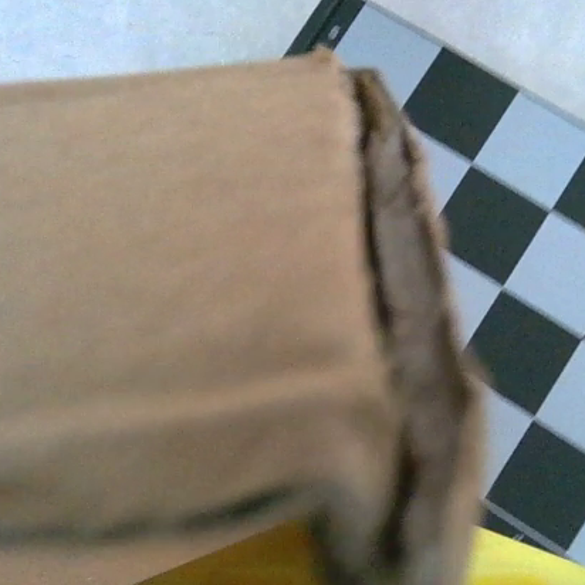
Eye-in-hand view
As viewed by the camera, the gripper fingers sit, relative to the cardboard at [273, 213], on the right.
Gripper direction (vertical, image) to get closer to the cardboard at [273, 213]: up.
